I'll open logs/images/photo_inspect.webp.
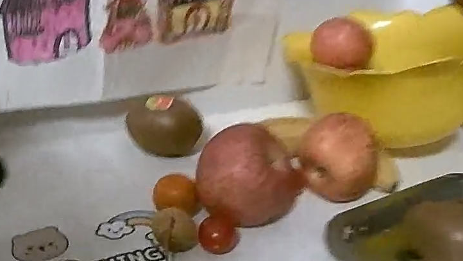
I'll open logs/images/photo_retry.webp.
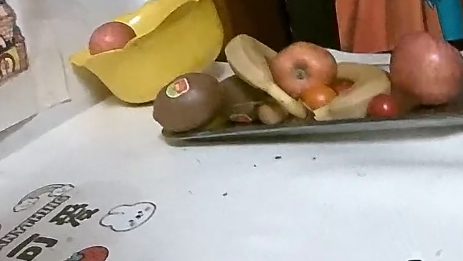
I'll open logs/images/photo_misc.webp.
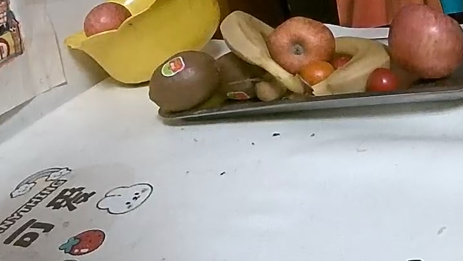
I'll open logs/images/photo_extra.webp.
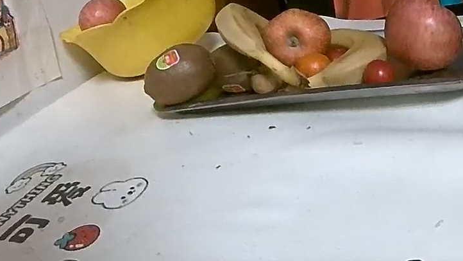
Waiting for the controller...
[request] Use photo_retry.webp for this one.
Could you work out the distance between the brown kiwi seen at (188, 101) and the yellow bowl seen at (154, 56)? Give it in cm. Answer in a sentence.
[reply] Going straight from the brown kiwi seen at (188, 101) to the yellow bowl seen at (154, 56) covers 15.1cm.
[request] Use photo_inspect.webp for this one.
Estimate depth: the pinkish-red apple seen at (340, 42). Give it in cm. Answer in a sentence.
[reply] Seen from the camera, the pinkish-red apple seen at (340, 42) lies at a depth of 46.6cm.
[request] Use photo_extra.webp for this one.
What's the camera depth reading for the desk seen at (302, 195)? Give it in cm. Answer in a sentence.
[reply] Along the camera's viewing axis, the desk seen at (302, 195) is 27.5cm out.
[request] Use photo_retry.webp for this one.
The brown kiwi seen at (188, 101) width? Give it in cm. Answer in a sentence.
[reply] The brown kiwi seen at (188, 101) measures 6.7cm across.
